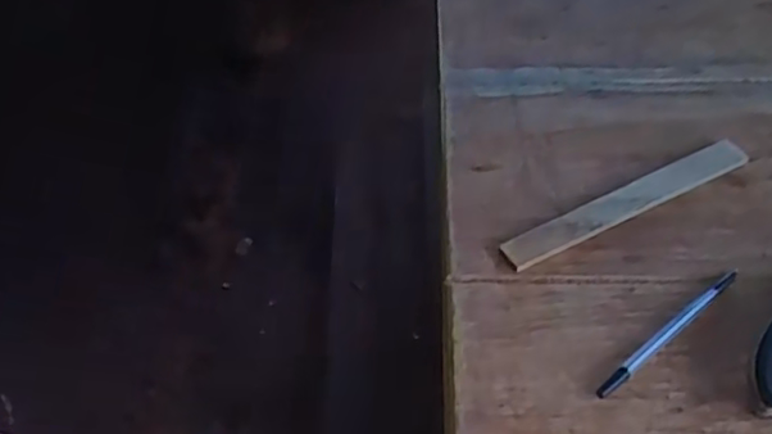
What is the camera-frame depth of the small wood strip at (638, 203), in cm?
57.5
